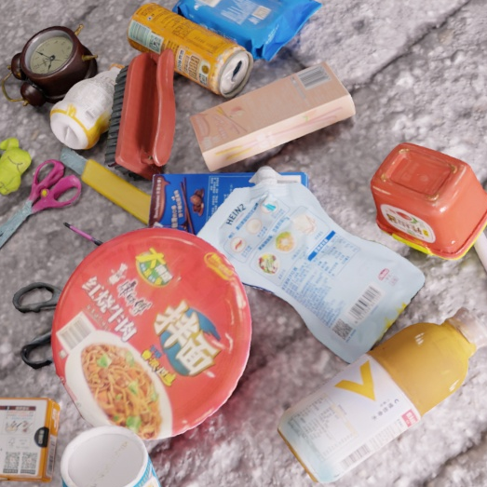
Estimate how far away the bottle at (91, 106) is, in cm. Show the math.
Edge pixels: (54, 134), (124, 65)
True size ~ 11.0 cm
Size in pixels = sqrt((124 - 54)**2 + (134 - 65)**2) = 98 px
Focal length ~ 850 px
Depth = focal length * true size / size in pixels = 850 * 11.0 / 98 = 95.4 cm
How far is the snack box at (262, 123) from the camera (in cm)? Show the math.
Edge pixels: (199, 146), (344, 86)
True size ~ 16.2 cm
Size in pixels = sqrt((344 - 199)**2 + (146 - 86)**2) = 157 px
Depth = focal length * true size / size in pixels = 850 * 16.2 / 157 = 87.7 cm
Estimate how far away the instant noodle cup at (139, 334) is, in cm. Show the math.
Edge pixels: (151, 228), (151, 440)
True size ~ 19.7 cm
Size in pixels = 440 - 228 = 212 px
Depth = focal length * true size / size in pixels = 850 * 19.7 / 212 = 79.0 cm
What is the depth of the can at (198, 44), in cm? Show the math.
Edge pixels: (130, 20), (248, 79)
True size ~ 14.8 cm
Size in pixels = sqrt((248 - 130)**2 + (79 - 20)**2) = 132 px
Depth = focal length * true size / size in pixels = 850 * 14.8 / 132 = 95.3 cm
